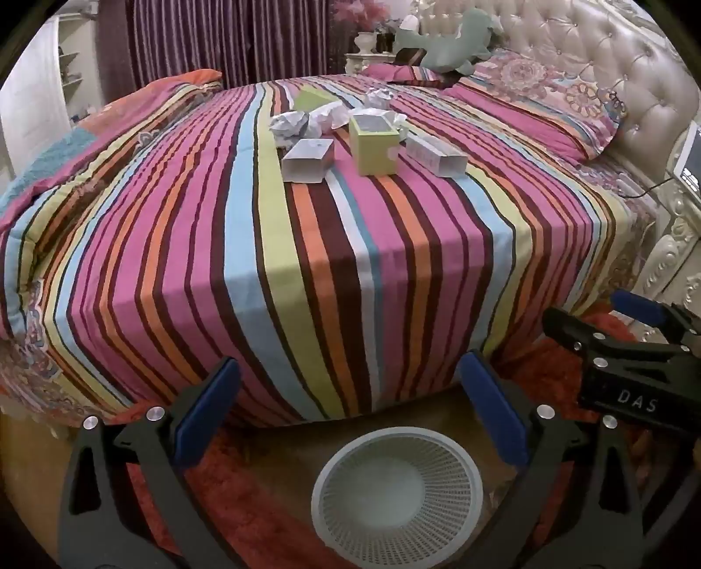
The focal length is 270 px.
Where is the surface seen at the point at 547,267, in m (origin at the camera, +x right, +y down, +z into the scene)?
(0.270, -0.023, 0.295)

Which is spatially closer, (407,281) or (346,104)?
(407,281)

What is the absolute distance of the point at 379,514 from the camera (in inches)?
15.96

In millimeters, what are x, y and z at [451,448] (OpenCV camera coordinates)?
(152, 245, 327)

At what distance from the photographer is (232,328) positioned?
0.230 meters

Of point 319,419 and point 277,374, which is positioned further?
point 319,419

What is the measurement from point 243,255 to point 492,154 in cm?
42.8

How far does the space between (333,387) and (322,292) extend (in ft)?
0.529

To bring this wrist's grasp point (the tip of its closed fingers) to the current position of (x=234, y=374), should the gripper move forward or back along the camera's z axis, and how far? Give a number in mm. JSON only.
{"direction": "back", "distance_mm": 28}

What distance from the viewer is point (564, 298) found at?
37.2 centimetres

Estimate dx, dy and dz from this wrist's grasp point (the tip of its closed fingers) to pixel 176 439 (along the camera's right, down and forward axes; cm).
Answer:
(-5.0, 1.0, -7.4)

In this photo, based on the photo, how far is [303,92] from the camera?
397 millimetres

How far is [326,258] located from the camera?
227mm

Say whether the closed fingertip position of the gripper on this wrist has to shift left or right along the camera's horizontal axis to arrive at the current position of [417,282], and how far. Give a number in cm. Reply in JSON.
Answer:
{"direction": "right", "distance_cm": 6.4}

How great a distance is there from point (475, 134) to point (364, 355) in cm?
49.1

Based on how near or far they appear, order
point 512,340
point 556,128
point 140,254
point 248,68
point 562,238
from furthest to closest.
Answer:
point 248,68 → point 556,128 → point 512,340 → point 562,238 → point 140,254

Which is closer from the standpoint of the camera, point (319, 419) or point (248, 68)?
point (319, 419)

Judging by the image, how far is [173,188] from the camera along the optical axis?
0.305 metres

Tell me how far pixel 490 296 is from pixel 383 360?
152mm

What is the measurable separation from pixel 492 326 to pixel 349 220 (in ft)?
0.819

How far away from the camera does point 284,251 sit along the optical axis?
0.229 metres

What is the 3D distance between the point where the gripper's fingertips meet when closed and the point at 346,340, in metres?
0.149

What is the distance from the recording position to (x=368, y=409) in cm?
42.8

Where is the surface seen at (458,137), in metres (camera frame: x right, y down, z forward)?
(0.208, -0.282, 0.428)

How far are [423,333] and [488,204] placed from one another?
172 millimetres

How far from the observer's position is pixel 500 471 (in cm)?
47.7

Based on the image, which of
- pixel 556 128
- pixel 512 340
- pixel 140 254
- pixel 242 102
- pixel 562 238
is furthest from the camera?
pixel 242 102
